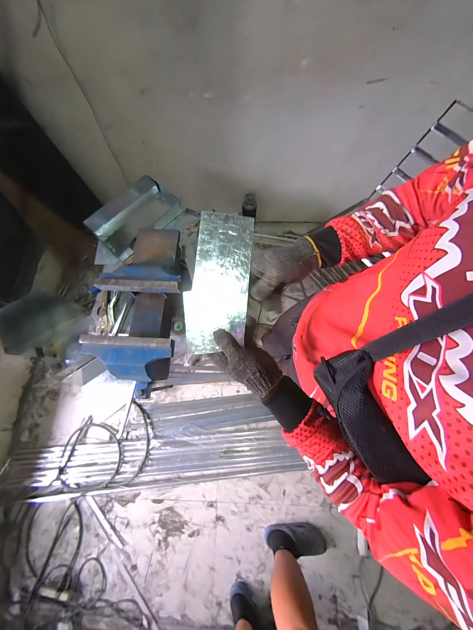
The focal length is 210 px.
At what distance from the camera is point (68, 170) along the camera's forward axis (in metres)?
1.157

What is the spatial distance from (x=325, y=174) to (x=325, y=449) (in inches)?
58.59

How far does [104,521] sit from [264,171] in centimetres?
213.1

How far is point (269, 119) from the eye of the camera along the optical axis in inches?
40.57

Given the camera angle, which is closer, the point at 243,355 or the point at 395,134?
the point at 243,355

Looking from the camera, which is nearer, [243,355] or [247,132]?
[243,355]

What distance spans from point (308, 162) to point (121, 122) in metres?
0.984

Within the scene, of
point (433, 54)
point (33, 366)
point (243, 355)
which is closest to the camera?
point (243, 355)

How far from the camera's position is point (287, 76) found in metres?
0.869

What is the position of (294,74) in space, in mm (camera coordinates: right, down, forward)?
(236, -974, 860)

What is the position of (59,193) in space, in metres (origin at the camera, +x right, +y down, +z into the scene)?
(-1.007, -0.694, 1.213)

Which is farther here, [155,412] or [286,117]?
[155,412]

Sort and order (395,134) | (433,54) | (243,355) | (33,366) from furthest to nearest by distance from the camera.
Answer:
(33,366) → (395,134) → (433,54) → (243,355)

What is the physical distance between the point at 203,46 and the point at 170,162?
0.513 m

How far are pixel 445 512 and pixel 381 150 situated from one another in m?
1.514

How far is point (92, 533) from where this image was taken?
3.608 feet

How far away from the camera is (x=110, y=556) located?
1.073 metres

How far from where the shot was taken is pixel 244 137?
110.5 cm

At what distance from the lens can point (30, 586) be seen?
1.007m

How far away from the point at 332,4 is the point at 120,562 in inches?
96.95

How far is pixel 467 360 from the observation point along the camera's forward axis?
175 millimetres

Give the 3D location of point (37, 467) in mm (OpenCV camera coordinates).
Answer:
(-1079, 826, 1151)

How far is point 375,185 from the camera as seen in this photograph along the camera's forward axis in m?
1.293
